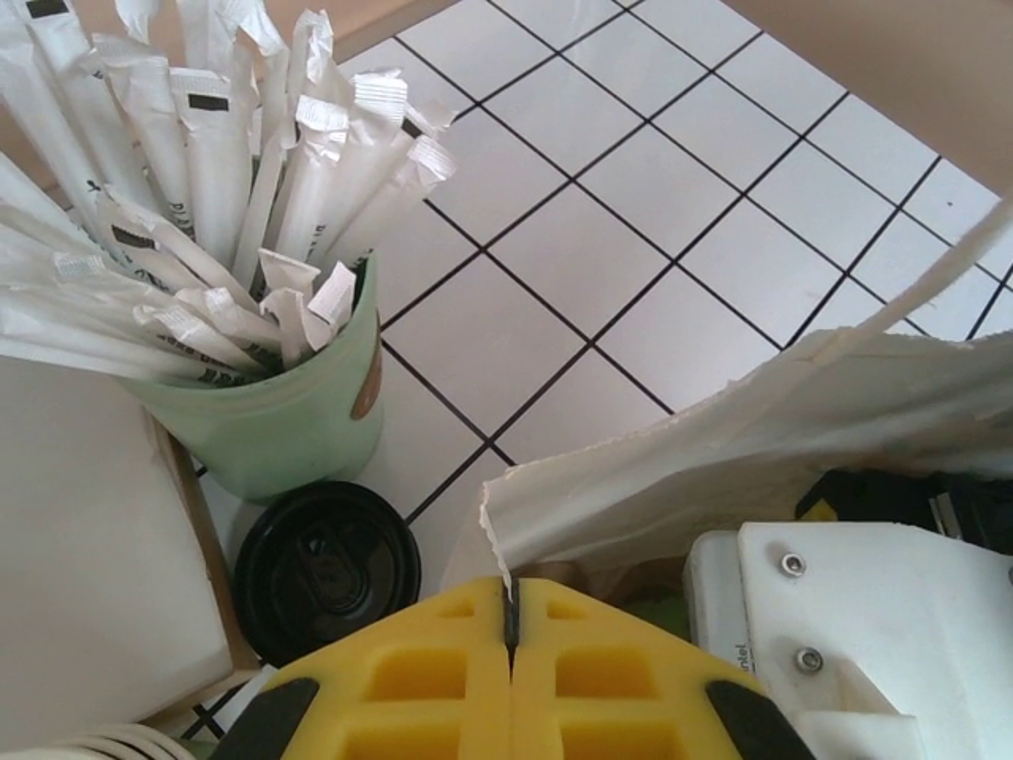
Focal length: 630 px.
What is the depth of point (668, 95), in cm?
53.4
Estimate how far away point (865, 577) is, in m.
0.138
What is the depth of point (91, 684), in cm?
25.9
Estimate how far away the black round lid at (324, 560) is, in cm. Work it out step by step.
Physical span ≈ 8.8 cm
Endpoints: (235, 603), (404, 523)
Span in pixels = √((404 - 235)² + (603 - 523)²) = 187 px
Depth = focal length × physical span / span in pixels = 630 × 8.8 / 187 = 29.6 cm
